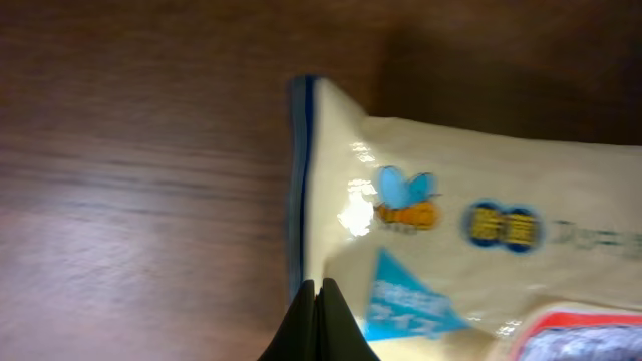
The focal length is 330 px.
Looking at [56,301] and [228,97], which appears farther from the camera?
[56,301]

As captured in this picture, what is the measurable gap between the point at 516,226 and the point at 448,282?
0.103 ft

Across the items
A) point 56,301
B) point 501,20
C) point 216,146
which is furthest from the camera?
point 56,301

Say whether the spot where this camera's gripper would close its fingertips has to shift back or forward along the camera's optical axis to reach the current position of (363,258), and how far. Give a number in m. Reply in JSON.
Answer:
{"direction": "forward", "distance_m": 0.026}

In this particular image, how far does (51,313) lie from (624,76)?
0.266 meters

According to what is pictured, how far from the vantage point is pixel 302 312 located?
0.074 m

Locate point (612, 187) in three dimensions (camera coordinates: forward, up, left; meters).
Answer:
(0.112, -0.002, -0.101)

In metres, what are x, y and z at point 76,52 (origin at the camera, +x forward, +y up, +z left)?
(0.119, 0.048, 0.091)

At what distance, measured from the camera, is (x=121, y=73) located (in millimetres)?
121

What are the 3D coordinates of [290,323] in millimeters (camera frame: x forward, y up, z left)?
(69, -30, 7)

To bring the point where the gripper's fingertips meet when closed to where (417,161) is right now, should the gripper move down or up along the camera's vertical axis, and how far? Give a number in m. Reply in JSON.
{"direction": "up", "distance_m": 0.040}

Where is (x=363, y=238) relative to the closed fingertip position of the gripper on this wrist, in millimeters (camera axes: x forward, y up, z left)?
(25, 13, -16)

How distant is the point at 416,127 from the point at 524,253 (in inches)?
2.39

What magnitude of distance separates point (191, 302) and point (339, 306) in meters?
0.106

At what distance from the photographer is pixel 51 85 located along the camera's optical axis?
124 mm

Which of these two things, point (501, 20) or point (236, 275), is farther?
point (236, 275)

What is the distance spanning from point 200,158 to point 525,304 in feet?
0.453

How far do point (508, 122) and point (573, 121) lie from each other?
23mm

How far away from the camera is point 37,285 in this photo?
157mm

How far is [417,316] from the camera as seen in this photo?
0.410 feet

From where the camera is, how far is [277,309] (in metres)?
0.153

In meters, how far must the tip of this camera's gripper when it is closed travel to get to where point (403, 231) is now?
0.041

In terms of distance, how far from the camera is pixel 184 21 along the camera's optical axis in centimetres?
11.4

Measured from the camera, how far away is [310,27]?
112 mm

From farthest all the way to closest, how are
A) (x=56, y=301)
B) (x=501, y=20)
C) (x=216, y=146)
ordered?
(x=56, y=301)
(x=216, y=146)
(x=501, y=20)

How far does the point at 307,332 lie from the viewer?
6.7cm

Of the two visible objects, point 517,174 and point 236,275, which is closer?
point 517,174
